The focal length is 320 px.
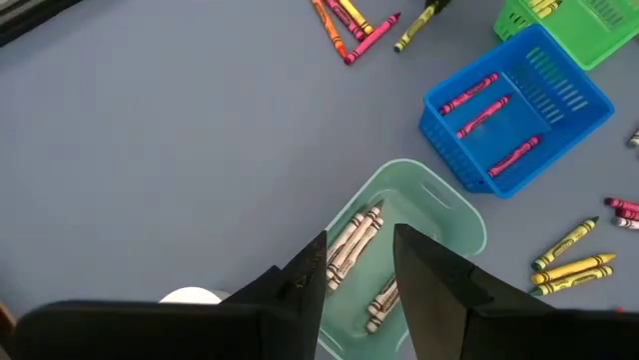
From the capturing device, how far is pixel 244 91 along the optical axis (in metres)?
0.325

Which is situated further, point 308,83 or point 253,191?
point 308,83

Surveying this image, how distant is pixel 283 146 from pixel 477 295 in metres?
0.270

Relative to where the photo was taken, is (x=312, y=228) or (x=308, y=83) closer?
(x=312, y=228)

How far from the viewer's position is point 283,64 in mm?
335

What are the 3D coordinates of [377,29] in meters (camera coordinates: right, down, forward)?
(0.060, -0.166, 0.347)

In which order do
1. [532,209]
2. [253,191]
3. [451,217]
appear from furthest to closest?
[532,209]
[253,191]
[451,217]

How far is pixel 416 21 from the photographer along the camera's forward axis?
1.156 ft

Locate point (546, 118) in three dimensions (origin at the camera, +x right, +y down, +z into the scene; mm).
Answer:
(240, -69, 343)

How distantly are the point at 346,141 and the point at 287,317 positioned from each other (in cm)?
28.4

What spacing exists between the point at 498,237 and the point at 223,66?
324 mm

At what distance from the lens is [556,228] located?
1.063 feet

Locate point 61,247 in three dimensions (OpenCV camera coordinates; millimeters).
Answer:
(-226, 55, 276)

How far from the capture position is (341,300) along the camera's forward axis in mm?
284

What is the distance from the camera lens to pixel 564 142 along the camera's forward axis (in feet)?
0.962

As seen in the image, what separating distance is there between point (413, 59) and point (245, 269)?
0.278 metres

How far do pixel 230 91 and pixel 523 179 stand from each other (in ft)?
0.925

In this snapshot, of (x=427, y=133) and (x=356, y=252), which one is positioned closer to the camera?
(x=356, y=252)

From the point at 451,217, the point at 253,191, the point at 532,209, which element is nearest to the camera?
the point at 451,217

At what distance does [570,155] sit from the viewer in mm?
345

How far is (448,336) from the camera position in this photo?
67 mm

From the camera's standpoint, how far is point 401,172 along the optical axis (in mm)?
275

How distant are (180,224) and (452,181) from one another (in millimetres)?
265
